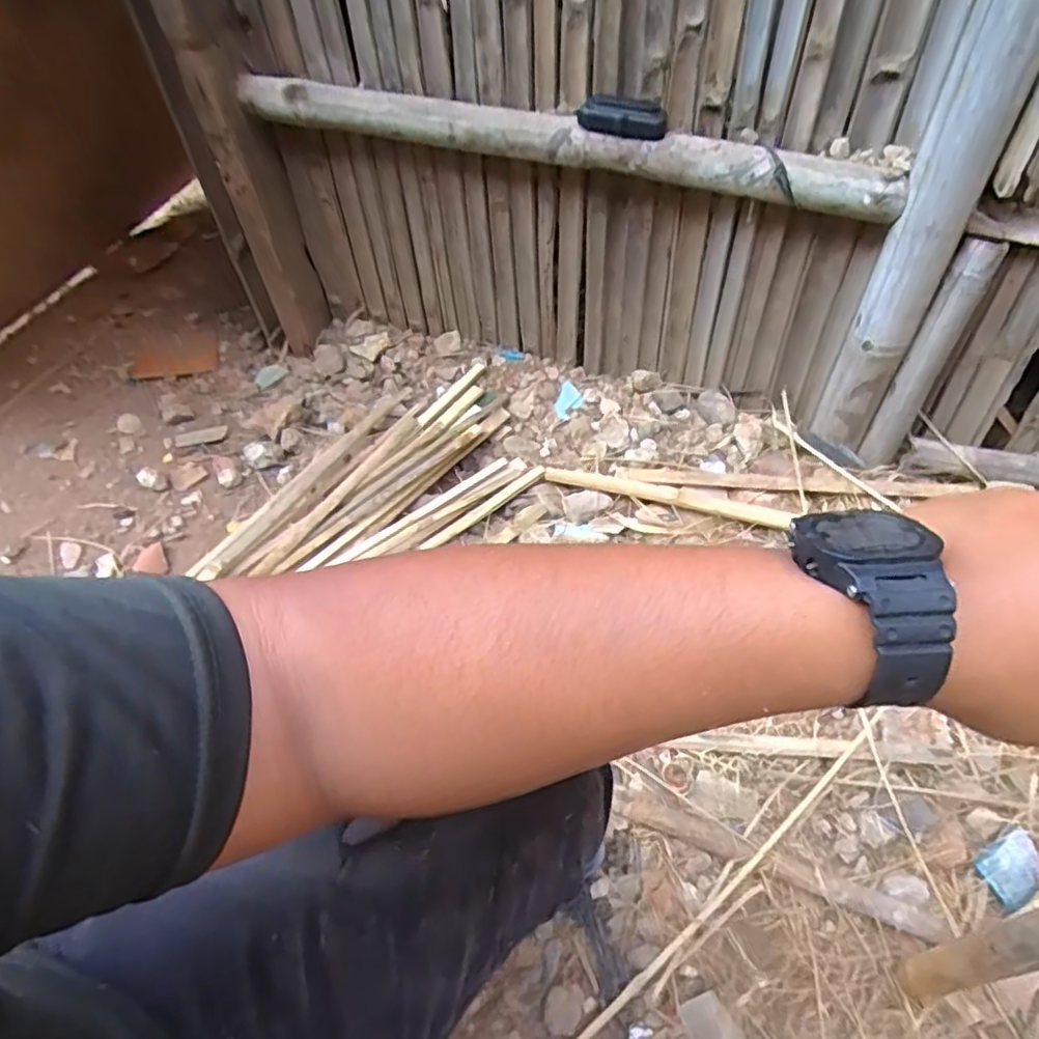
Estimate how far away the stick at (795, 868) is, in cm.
70.2
